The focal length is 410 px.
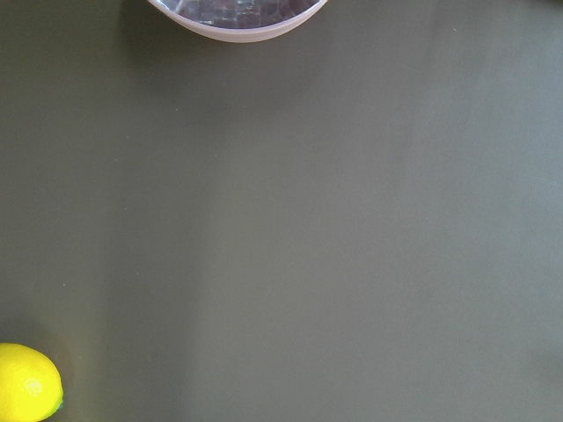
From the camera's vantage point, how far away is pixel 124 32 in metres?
0.390

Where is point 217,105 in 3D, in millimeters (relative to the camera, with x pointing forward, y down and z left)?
(398, -102, 63)

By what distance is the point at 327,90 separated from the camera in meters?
0.403

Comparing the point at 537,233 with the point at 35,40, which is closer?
the point at 35,40

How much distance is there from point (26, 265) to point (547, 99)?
547mm

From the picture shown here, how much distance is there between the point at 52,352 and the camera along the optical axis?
0.400 meters

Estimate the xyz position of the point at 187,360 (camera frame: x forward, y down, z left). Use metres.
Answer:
(0.407, 0.151, 0.095)

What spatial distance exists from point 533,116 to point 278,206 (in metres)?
0.277

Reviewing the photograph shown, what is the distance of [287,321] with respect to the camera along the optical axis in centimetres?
41.0

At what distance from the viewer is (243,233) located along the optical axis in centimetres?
40.4

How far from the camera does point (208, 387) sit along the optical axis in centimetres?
40.9

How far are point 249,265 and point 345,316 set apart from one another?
0.111m

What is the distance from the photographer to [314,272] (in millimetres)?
410

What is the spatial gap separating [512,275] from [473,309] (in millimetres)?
54

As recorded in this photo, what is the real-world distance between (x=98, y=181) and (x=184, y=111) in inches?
4.25

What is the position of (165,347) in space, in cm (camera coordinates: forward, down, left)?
(40.5, 13.8, 11.6)

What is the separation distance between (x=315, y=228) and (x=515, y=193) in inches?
8.26

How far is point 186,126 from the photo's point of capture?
0.397 meters

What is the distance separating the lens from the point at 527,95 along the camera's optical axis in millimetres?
414
